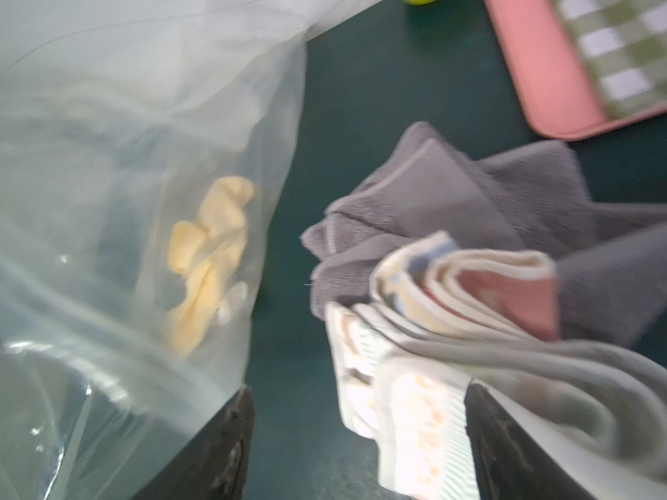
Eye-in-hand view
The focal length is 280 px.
Operator: how far behind the point at (455, 441), depth-wise, is the point at (399, 483)?
Robot: It's 0.039 meters deeper.
Operator: what is distance of the folded towel seen at (417, 415) to the camera
Robot: The folded towel seen at (417, 415) sits about 0.174 meters away.
Operator: how far apart the point at (23, 26) and the point at (222, 457)
Robot: Roughly 0.752 meters in a straight line.
